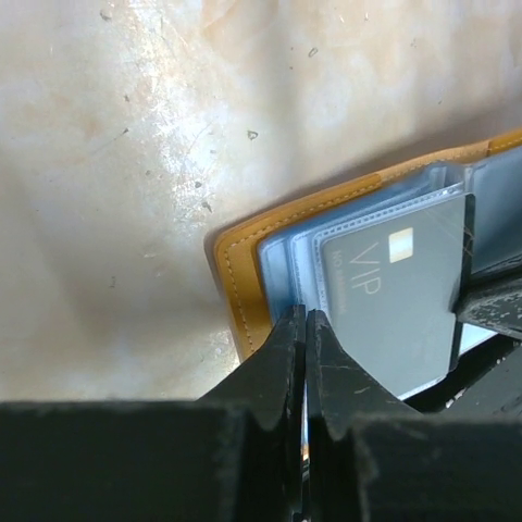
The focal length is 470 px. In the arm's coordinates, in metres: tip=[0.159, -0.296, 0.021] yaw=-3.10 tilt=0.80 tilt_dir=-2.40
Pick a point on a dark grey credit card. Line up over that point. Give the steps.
Dark grey credit card: pixel (395, 289)
Where the gripper would land: (286, 311)
Offset right in the picture ≈ 0.032 m
Offset up in the picture ≈ 0.005 m
Picture right, in the arm's axes = (cos(yaw), sin(yaw)) = (cos(-3.10), sin(-3.10)) = (-0.999, -0.042)
Picture up, in the arm's axes = (-sin(yaw), cos(yaw)) = (0.042, -0.999)
Move = offset right * picture right + offset up * picture up = 0.032 * (-0.999, -0.042) + 0.005 * (0.042, -0.999) = (-0.032, -0.006) m
Goal = tip + move = (0.159, -0.296) + (-0.032, -0.006) = (0.127, -0.302) m
Distance to move = sqrt((-0.032)^2 + (-0.006)^2) = 0.033 m
Lined up before moving (within 0.02 m)? 0.033 >= 0.02, so no
